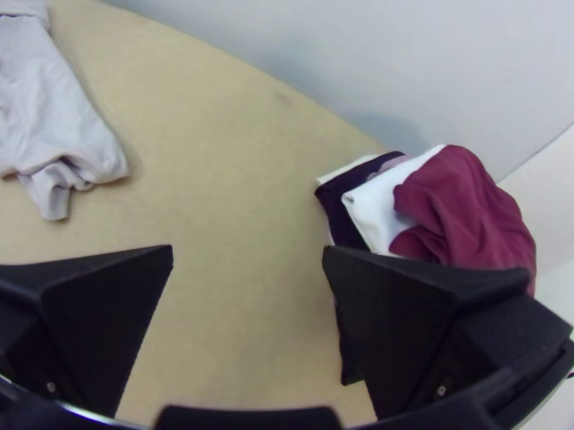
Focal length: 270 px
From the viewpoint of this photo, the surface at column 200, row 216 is 11.1 in away.
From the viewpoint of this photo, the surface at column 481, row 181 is 10.7 in away.
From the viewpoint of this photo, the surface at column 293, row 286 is 12.0 in away.
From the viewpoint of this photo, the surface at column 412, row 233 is 8.7 in away.
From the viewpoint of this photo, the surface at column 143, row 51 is 12.8 in away.
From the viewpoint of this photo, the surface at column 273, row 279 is 11.7 in away.
